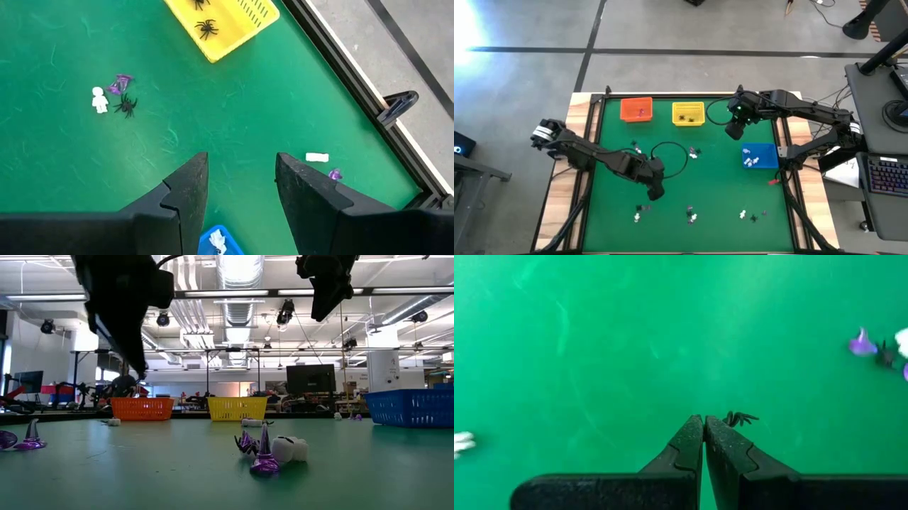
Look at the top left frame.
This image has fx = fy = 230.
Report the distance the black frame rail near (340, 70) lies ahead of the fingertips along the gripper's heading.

26.4 cm

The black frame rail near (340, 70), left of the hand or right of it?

right

